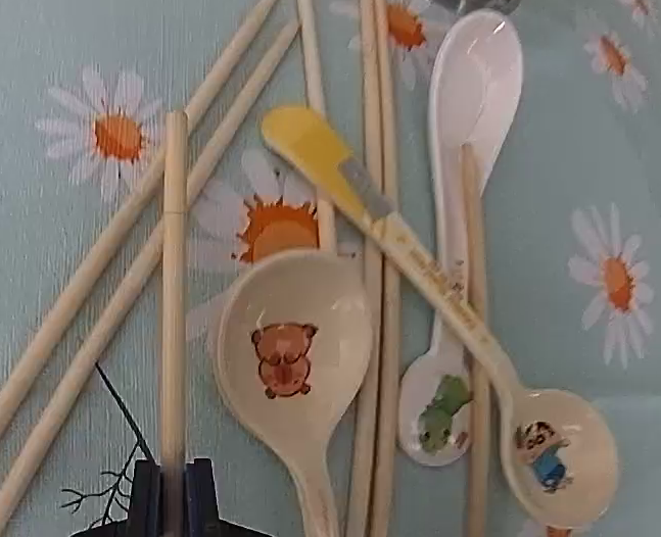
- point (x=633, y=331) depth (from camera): 10 inches
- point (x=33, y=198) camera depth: 5 inches
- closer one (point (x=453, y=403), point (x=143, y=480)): point (x=143, y=480)
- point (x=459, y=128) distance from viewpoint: 8 inches
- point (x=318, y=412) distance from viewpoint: 6 inches
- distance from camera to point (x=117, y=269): 6 inches
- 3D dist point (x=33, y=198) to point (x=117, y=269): 1 inch
